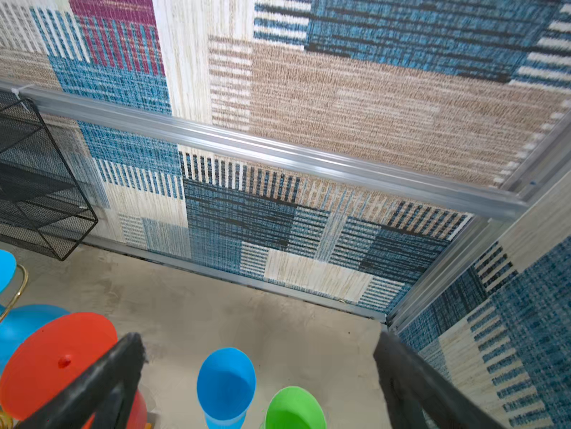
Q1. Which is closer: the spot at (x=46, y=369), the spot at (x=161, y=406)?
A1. The spot at (x=46, y=369)

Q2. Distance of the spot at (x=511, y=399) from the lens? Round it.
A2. Around 37 cm

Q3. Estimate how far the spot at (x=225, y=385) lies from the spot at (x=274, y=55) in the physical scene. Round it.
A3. Around 48 cm

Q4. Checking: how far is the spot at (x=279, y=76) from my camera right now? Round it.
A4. Around 35 cm

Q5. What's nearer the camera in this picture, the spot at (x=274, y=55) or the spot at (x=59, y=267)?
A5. The spot at (x=274, y=55)

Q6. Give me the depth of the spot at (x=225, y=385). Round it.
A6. Around 39 cm

